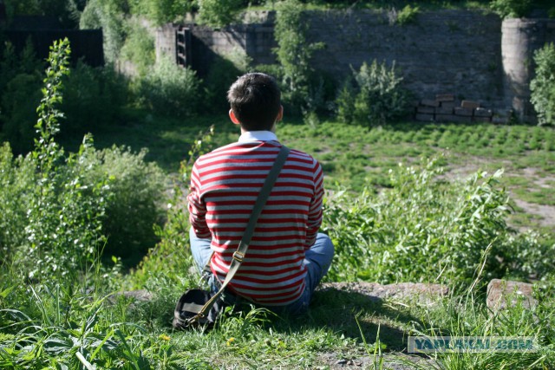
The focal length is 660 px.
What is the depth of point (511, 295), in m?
3.768
